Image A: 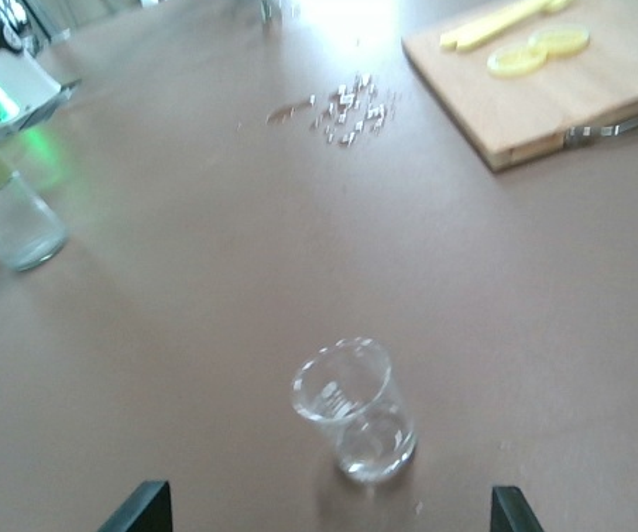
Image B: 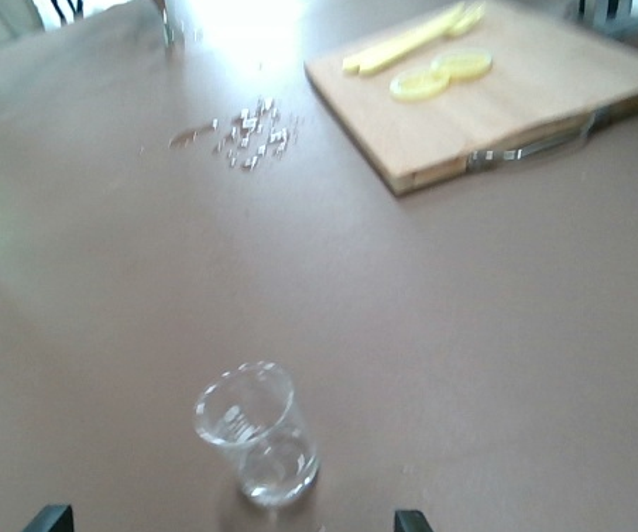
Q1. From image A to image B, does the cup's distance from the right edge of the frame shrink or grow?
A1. grow

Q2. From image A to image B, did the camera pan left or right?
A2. right

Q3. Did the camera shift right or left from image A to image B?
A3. right

